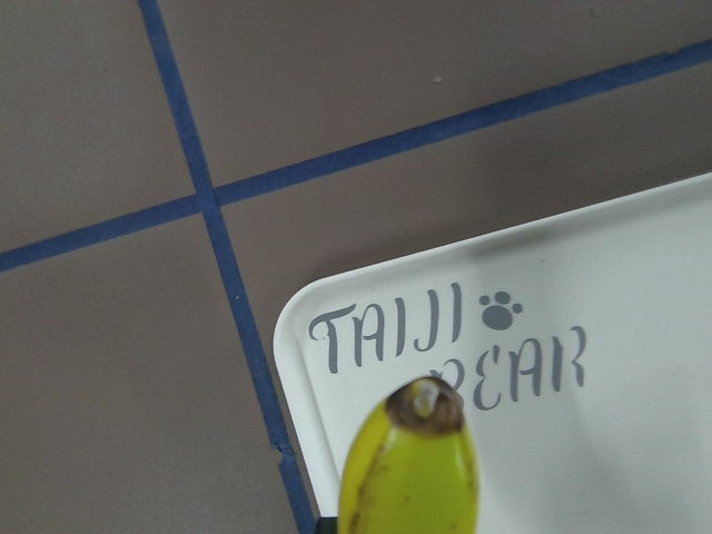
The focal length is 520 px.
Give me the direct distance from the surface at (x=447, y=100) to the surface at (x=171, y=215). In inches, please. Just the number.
5.8
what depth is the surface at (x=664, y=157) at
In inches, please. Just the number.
9.3
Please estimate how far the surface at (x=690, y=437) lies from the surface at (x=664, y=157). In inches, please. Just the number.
5.2
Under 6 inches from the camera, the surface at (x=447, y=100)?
No.
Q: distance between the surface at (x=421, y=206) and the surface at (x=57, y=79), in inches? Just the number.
7.7
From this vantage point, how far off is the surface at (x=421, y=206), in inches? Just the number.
9.8
